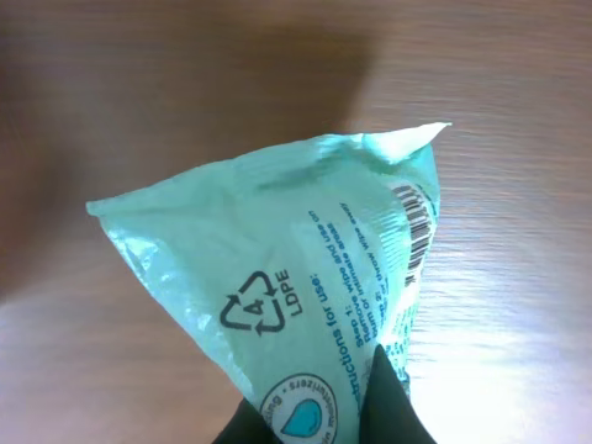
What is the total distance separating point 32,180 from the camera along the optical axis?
0.416ft

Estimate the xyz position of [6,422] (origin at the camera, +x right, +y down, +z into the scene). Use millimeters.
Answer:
(-118, 82, 170)

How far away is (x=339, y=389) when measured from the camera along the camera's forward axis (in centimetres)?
6.8

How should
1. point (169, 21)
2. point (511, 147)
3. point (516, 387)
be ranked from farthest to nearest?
point (516, 387) → point (511, 147) → point (169, 21)

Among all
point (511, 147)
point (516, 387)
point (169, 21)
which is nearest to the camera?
point (169, 21)

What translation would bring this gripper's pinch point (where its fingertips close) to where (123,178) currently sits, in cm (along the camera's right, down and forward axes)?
(-5.9, -4.8, 3.4)

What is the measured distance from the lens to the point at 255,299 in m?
0.065

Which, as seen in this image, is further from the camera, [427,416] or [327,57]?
[427,416]

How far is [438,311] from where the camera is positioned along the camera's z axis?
0.528 ft

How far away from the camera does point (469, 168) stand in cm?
13.5

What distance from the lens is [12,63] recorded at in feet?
0.370

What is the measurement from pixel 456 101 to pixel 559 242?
0.244ft

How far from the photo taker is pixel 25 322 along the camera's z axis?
149 millimetres

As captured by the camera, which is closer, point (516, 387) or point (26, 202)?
point (26, 202)

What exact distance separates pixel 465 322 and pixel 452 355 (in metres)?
0.018

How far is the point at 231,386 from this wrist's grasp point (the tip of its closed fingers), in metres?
0.089

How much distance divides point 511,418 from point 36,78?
9.54 inches

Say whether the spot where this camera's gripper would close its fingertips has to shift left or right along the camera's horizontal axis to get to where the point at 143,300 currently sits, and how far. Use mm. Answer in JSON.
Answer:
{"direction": "left", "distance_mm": 60}

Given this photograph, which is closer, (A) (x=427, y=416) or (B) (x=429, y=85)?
(B) (x=429, y=85)

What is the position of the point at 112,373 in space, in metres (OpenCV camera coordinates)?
(-0.073, 0.060, 0.163)

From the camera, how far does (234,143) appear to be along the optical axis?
0.413 feet

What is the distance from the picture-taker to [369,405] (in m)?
0.062

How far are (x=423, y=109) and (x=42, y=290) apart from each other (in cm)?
14.4

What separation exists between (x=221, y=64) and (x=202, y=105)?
0.043 ft

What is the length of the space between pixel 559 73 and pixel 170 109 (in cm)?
12.2

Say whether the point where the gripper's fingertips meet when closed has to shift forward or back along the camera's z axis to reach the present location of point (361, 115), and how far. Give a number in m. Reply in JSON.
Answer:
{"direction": "forward", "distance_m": 0.030}

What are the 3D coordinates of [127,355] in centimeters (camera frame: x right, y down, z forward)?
(-6.5, 5.2, 15.9)
